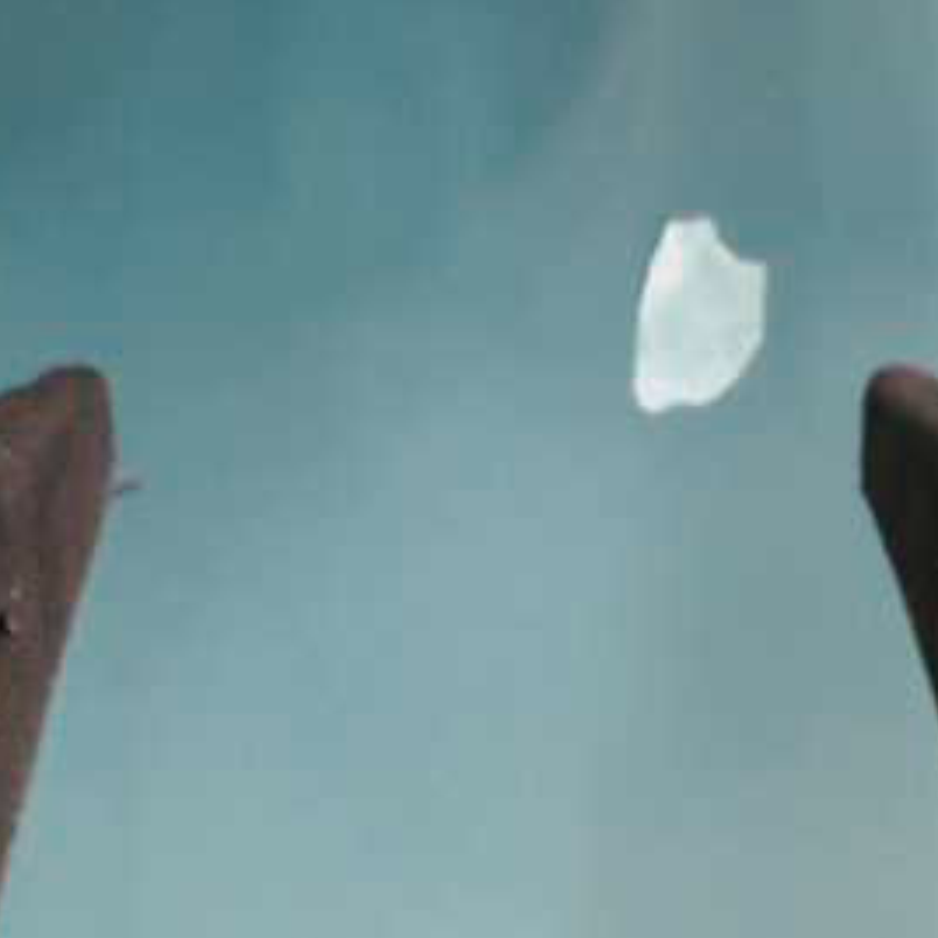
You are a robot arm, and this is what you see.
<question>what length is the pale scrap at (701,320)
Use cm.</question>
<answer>1.8 centimeters</answer>
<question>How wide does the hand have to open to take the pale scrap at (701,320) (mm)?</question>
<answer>12 millimeters</answer>
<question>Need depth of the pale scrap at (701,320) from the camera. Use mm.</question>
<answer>212 millimeters</answer>
